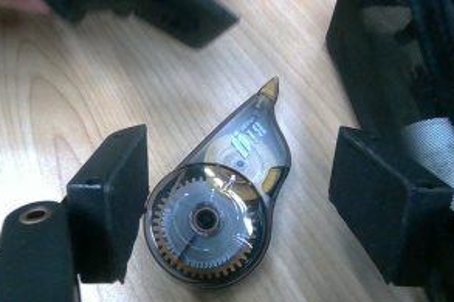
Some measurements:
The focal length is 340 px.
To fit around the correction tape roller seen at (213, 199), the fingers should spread 4 cm.
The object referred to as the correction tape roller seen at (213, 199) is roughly 7 cm long.
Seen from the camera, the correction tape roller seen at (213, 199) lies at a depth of 13 cm.
